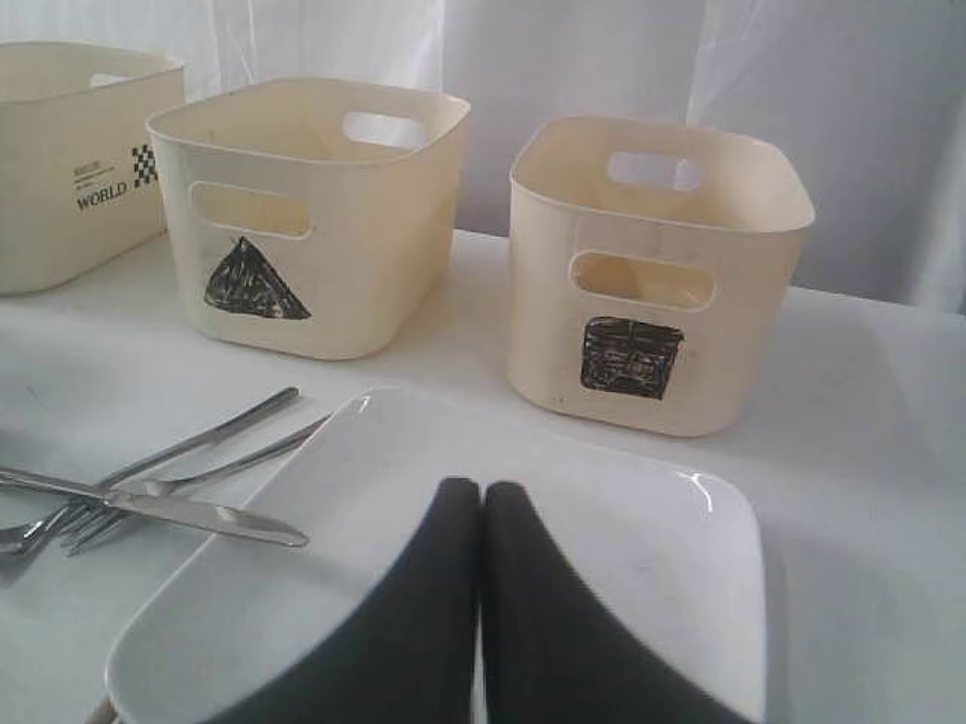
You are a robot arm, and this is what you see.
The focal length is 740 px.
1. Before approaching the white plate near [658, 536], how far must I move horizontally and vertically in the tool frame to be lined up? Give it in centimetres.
Right 9.1 centimetres; down 15.2 centimetres
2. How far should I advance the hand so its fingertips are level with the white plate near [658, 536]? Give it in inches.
8.3 inches
